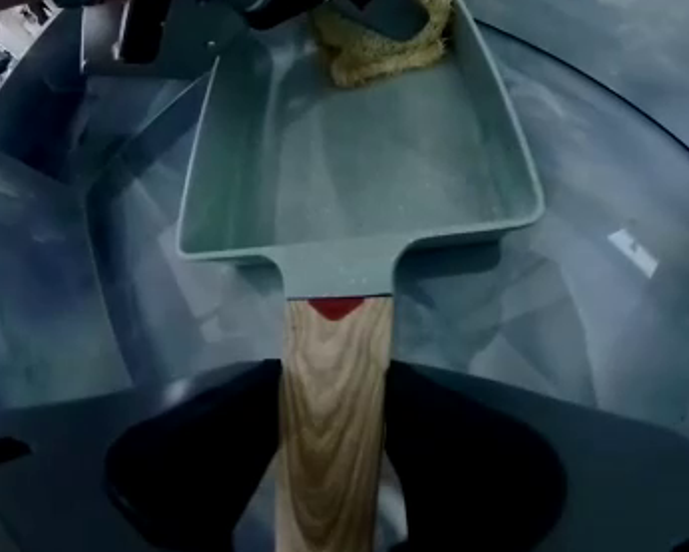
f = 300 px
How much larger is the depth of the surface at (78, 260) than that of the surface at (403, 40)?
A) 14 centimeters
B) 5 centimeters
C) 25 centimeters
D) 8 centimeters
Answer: B)
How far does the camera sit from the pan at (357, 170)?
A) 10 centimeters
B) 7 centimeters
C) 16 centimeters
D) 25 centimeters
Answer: C)
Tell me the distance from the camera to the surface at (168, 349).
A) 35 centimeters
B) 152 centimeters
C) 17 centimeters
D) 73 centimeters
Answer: C)
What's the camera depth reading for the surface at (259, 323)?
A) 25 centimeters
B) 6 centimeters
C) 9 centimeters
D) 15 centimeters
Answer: D)
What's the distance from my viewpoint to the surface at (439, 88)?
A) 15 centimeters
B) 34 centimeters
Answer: A)
